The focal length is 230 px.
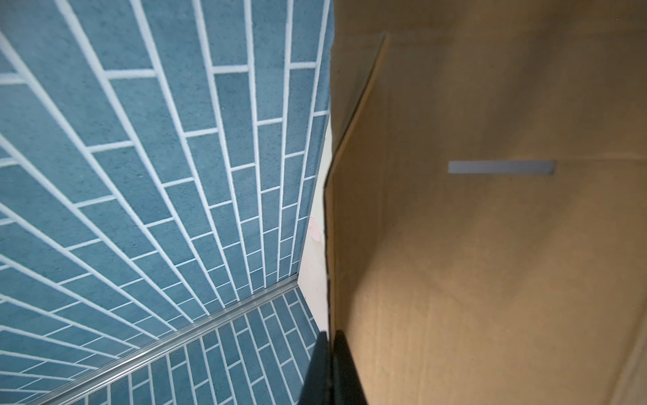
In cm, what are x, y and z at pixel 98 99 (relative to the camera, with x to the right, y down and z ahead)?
(-20.1, -9.2, 19.8)

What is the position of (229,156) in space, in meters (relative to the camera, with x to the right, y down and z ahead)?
(-0.135, -0.071, 0.309)

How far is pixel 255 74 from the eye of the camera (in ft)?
0.821

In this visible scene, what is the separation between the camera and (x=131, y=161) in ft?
0.815

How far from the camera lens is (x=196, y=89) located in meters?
0.231

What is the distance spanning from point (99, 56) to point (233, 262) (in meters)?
0.403

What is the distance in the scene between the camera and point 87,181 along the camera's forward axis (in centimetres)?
24.0

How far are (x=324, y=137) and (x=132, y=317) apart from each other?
20.09 inches

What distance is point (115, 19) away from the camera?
17.1cm

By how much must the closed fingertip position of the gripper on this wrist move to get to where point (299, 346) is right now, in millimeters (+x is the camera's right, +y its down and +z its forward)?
(-86, 320, 576)

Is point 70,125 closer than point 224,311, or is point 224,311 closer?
point 70,125

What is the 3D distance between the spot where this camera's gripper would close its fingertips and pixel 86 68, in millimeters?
263

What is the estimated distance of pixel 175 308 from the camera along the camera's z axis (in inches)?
20.59

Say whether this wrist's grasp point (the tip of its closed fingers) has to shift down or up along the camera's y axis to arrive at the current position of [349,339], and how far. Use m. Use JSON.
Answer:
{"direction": "down", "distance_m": 0.023}

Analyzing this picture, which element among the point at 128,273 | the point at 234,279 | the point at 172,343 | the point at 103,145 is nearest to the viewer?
the point at 103,145

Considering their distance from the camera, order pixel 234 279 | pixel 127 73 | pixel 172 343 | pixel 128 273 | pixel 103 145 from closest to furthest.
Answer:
pixel 127 73 < pixel 103 145 < pixel 128 273 < pixel 234 279 < pixel 172 343

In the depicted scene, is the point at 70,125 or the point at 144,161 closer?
the point at 70,125

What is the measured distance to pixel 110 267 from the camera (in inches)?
13.36

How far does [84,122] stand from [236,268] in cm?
38.7

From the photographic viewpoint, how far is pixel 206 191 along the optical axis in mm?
331

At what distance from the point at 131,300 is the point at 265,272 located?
285 mm

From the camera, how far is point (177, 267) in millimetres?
420

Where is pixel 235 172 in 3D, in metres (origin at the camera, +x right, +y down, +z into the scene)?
(-0.137, -0.054, 0.334)

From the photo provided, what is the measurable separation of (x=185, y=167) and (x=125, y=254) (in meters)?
0.173

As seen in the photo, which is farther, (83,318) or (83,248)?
(83,318)

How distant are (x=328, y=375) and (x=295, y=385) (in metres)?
0.678
